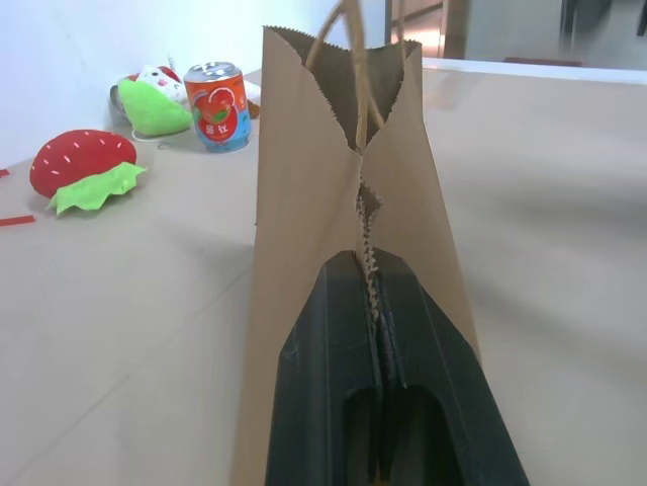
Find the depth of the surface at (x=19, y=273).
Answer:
Around 12.0 in.
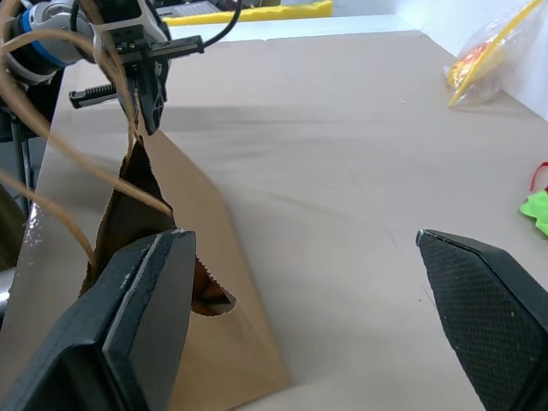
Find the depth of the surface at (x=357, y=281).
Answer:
Around 12.5 in.
